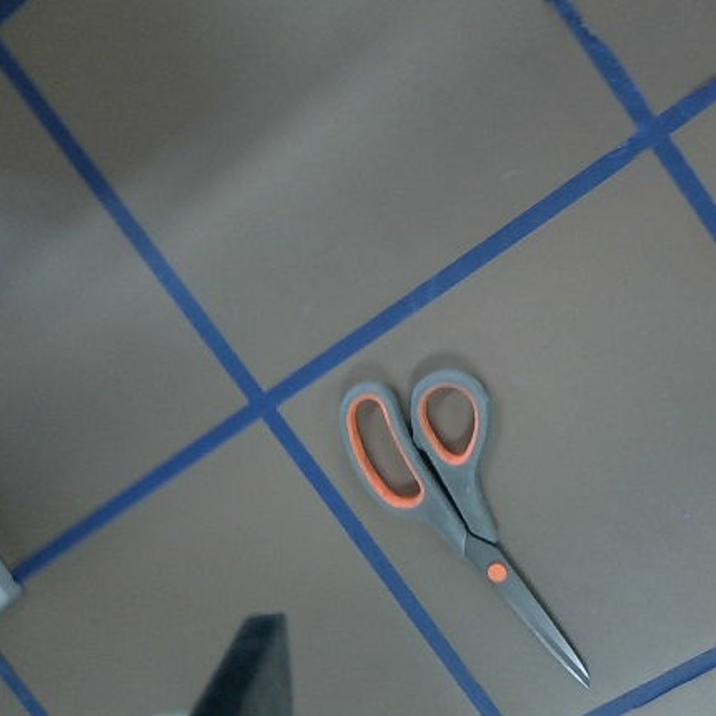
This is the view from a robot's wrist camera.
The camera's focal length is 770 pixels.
Q1. Left or right: which way must the jaws travel to line up with the scissors?
A1. Left

Q2. Please estimate how far the scissors lies ahead of the gripper tips along its pointing axis. A rough figure will do.
A2. About 23 centimetres

